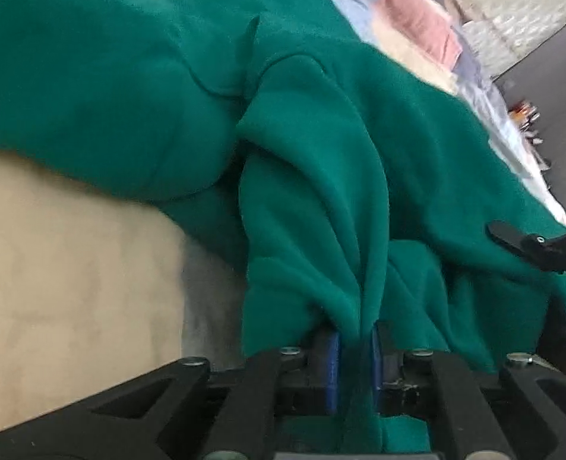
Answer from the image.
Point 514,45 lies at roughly one hundred thirty centimetres from the camera.
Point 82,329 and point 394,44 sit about eighty-two centimetres from each other.
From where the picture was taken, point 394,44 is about eighty-three centimetres away.
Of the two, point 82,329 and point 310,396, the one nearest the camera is point 310,396.
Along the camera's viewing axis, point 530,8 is one hundred eighteen centimetres out.
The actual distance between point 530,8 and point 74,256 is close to one hundred fifty-two centimetres.
